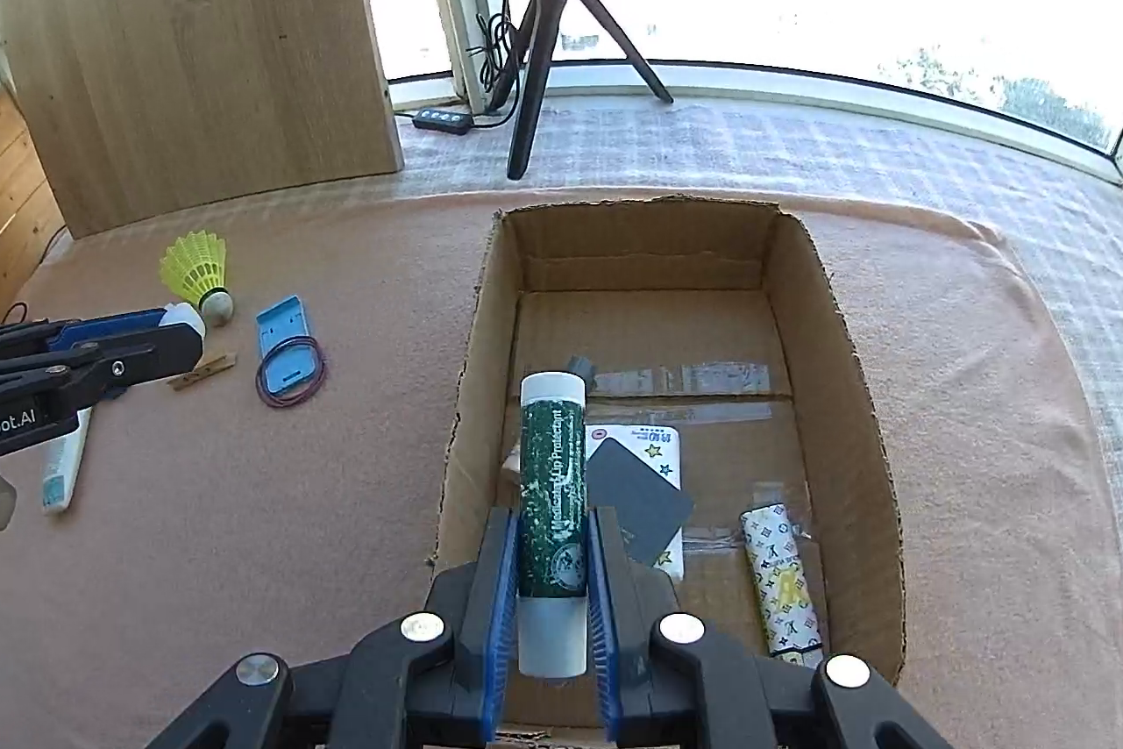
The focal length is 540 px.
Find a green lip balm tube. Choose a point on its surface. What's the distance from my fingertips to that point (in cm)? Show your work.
Where the fingertips would meet: pixel (555, 532), depth ≈ 12.9 cm
Green lip balm tube: pixel (553, 513), depth ≈ 11.4 cm
Ahead = object depth − fingertip depth = 11.4 − 12.9 = -1.5 cm
Right of the fingertips ≈ -0.1 cm
Down from the fingertips ≈ -0.9 cm
Straight-line distance = √(ahead² + right² + down²) = √((-1.5)² + (-0.1)² + (-0.9)²) = 1.8 cm
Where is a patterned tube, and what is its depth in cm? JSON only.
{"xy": [783, 588], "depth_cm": 20.3}
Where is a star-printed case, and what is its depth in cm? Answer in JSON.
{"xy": [658, 447], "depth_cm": 23.4}
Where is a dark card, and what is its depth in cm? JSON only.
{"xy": [641, 497], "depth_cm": 21.7}
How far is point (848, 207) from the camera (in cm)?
35.8
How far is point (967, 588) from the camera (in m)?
0.200
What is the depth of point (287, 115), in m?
0.412
